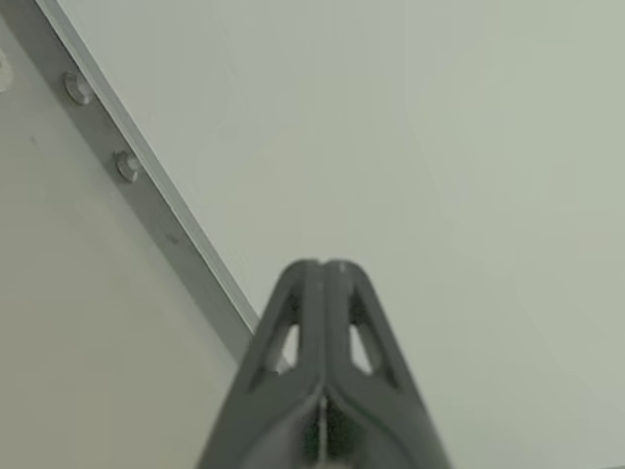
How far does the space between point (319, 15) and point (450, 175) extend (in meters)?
0.194

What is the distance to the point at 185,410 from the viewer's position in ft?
2.586

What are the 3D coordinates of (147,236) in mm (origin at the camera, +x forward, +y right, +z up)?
(820, -190, -2)

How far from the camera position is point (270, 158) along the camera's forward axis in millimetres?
709

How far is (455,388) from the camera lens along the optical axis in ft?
2.698

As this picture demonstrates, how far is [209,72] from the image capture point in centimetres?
67.1

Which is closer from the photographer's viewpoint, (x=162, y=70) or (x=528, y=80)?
(x=528, y=80)

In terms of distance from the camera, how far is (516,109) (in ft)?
2.079

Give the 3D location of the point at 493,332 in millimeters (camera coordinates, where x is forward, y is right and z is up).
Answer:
(770, 197, -107)

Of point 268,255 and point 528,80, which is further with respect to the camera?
point 268,255

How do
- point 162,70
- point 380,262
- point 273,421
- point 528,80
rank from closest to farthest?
1. point 273,421
2. point 528,80
3. point 162,70
4. point 380,262

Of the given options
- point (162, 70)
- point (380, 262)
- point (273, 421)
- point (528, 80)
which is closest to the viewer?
point (273, 421)

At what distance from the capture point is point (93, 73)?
699 millimetres

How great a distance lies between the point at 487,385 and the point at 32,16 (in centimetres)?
64.5

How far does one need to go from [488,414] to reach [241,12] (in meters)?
0.532

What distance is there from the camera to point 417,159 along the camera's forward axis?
0.677 metres

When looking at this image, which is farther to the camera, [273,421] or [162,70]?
[162,70]

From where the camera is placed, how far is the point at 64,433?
2.063 feet

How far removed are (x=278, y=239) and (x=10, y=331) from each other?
0.928 ft

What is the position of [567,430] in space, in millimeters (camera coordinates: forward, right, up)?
(825, 298, -229)

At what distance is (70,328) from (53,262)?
66 millimetres

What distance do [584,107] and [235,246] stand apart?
1.241 ft

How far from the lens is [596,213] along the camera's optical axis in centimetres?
67.1
